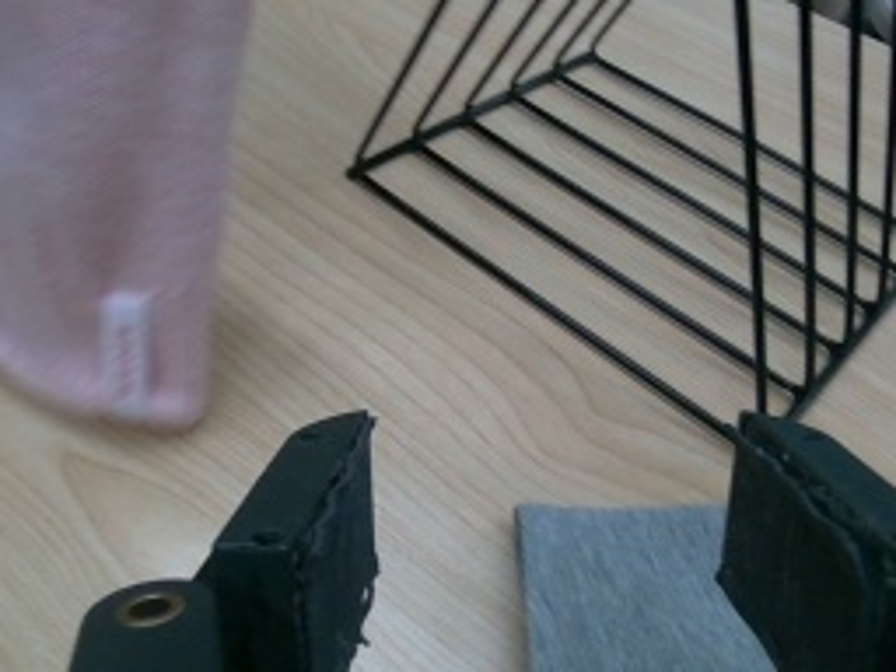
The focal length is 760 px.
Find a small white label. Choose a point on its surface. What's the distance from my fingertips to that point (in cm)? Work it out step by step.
Where the fingertips would meet: pixel (548, 464), depth ≈ 11.2 cm
Small white label: pixel (127, 327), depth ≈ 21.0 cm
Ahead = object depth − fingertip depth = 21.0 − 11.2 = 9.8 cm
Right of the fingertips ≈ -10.9 cm
Down from the fingertips ≈ -3.2 cm
Distance = √(ahead² + right² + down²) = √(9.8² + (-10.9)² + (-3.2)²) = 15.0 cm
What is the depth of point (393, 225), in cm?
28.8
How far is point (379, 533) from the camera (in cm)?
21.1
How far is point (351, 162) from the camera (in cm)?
30.9
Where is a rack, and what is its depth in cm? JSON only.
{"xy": [719, 253], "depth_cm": 30.2}
